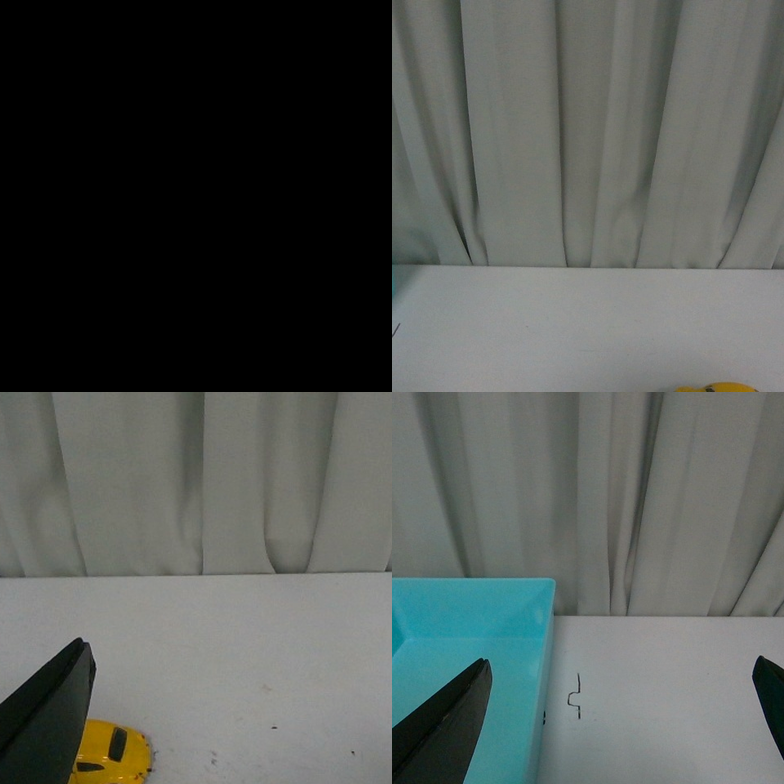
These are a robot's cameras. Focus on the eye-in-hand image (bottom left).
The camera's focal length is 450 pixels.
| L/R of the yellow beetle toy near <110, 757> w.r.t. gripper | Left |
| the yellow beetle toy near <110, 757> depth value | 12.8 inches |
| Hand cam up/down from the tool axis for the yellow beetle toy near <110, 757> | Down |
